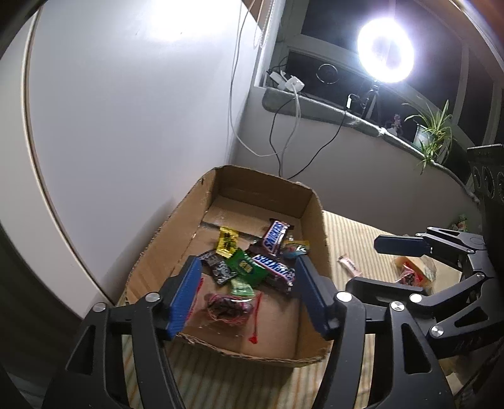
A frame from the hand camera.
End to end, the green package at (240,263) spans about 4.5 cm.
The estimated width of the green package at (240,263) is 2.4 cm.
The picture puts the green package at (240,263) at a depth of 21.6 cm.
Looking through the camera, the cardboard box at (240,199) is about 33.8 cm away.
